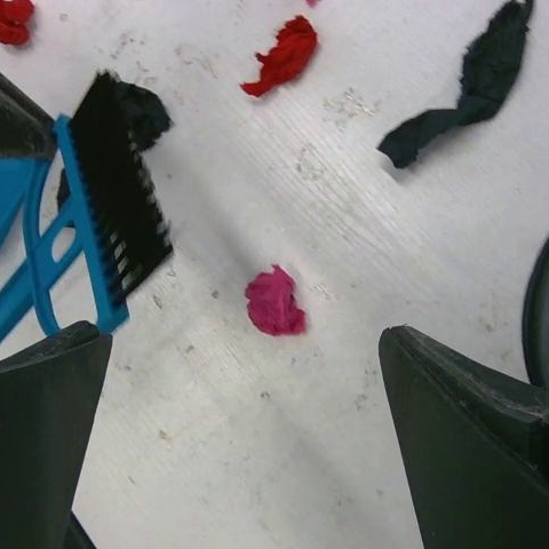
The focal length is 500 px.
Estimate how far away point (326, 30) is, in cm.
34.4
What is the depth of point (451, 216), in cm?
31.7
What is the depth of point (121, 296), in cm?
16.9
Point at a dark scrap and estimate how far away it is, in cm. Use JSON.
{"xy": [495, 52], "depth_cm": 30.6}
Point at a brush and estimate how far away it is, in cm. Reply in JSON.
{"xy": [121, 240], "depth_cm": 17.3}
